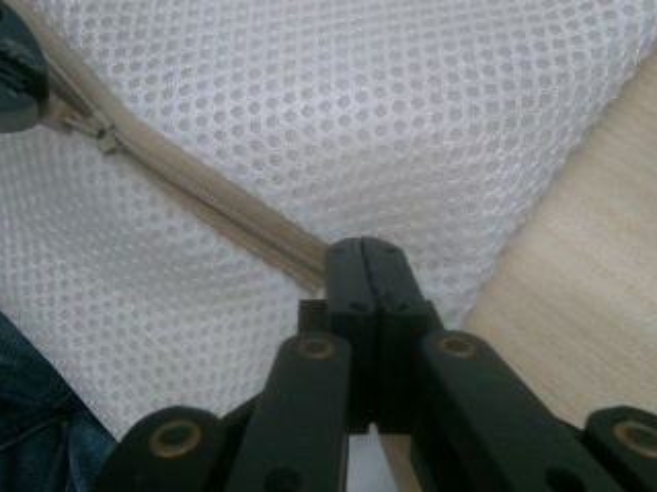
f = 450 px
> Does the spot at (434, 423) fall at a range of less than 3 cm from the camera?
no
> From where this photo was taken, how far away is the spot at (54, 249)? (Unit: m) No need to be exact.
0.13 m
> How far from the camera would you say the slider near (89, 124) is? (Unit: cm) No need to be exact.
12 cm
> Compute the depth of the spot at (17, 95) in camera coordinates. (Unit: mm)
87 mm
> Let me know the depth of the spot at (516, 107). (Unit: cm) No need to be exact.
11 cm
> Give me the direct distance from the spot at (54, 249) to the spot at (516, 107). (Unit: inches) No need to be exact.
5 in
